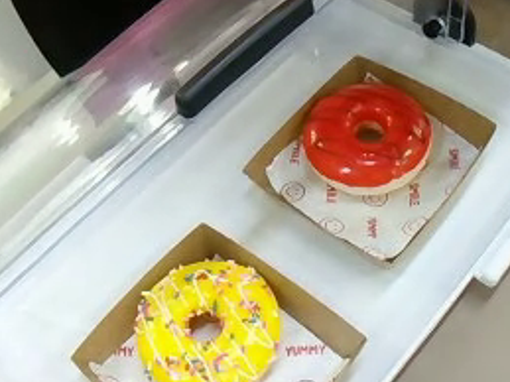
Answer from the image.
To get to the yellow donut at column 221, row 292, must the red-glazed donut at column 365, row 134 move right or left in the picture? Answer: Left.
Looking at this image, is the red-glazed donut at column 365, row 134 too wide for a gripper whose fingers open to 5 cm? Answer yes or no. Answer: Yes.
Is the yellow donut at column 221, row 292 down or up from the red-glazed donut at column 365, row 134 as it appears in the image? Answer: Down.
